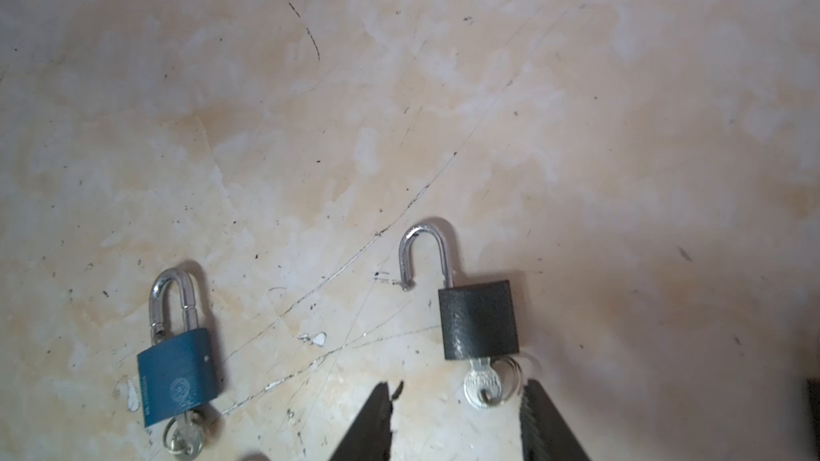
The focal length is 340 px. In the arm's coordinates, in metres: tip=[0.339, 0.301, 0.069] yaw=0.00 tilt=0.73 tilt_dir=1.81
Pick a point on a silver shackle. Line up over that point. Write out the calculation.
Silver shackle: pixel (175, 275)
Going straight down, the gripper lands at: (475, 368)
Error right in the picture ≈ -0.162 m
Error up in the picture ≈ 0.040 m
Picture right, in the arm's axes = (cos(yaw), sin(yaw)) = (cos(0.00), sin(0.00)) = (1.000, 0.000)
Picture up, in the arm's axes = (-sin(yaw), cos(yaw)) = (0.000, 1.000)
Move = error right × picture right + error up × picture up = -0.162 × (1.000, 0.000) + 0.040 × (0.000, 1.000) = (-0.162, 0.040) m
Target = tip + move = (0.339, 0.301) + (-0.162, 0.040) = (0.177, 0.341) m
Distance to move = √((-0.162)² + 0.040²) = 0.167 m
Lined up to begin with (within 0.02 m)? 0.167 ≥ 0.02, so no
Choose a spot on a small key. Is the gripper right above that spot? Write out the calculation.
Small key: pixel (481, 384)
Going straight down, the gripper lands at: (475, 368)
Error right in the picture ≈ 0.003 m
Error up in the picture ≈ -0.006 m
Picture right, in the arm's axes = (cos(yaw), sin(yaw)) = (cos(0.00), sin(0.00)) = (1.000, 0.000)
Picture up, in the arm's axes = (-sin(yaw), cos(yaw)) = (0.000, 1.000)
Move = error right × picture right + error up × picture up = 0.003 × (1.000, 0.000) + (-0.006) × (0.000, 1.000) = (0.003, -0.006) m
Target = tip + move = (0.339, 0.301) + (0.003, -0.006) = (0.342, 0.295) m
Distance to move = √(0.003² + (-0.006)²) = 0.007 m
Lined up (within 0.02 m)? 0.007 < 0.02, so yes
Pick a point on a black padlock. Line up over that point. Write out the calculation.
Black padlock: pixel (478, 321)
Going straight down, the gripper lands at: (475, 368)
Error right in the picture ≈ 0.003 m
Error up in the picture ≈ 0.019 m
Picture right, in the arm's axes = (cos(yaw), sin(yaw)) = (cos(0.00), sin(0.00)) = (1.000, 0.000)
Picture up, in the arm's axes = (-sin(yaw), cos(yaw)) = (0.000, 1.000)
Move = error right × picture right + error up × picture up = 0.003 × (1.000, 0.000) + 0.019 × (0.000, 1.000) = (0.003, 0.019) m
Target = tip + move = (0.339, 0.301) + (0.003, 0.019) = (0.342, 0.320) m
Distance to move = √(0.003² + 0.019²) = 0.019 m
Lined up to begin with (within 0.02 m)? 0.019 < 0.02, so yes
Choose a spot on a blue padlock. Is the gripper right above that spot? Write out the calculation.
Blue padlock: pixel (175, 365)
Going straight down, the gripper lands at: (475, 368)
Error right in the picture ≈ -0.149 m
Error up in the picture ≈ -0.002 m
Picture right, in the arm's axes = (cos(yaw), sin(yaw)) = (cos(0.00), sin(0.00)) = (1.000, 0.000)
Picture up, in the arm's axes = (-sin(yaw), cos(yaw)) = (0.000, 1.000)
Move = error right × picture right + error up × picture up = -0.149 × (1.000, 0.000) + (-0.002) × (0.000, 1.000) = (-0.149, -0.002) m
Target = tip + move = (0.339, 0.301) + (-0.149, -0.002) = (0.190, 0.299) m
Distance to move = √((-0.149)² + (-0.002)²) = 0.149 m
Lined up (within 0.02 m)? 0.149 ≥ 0.02, so no
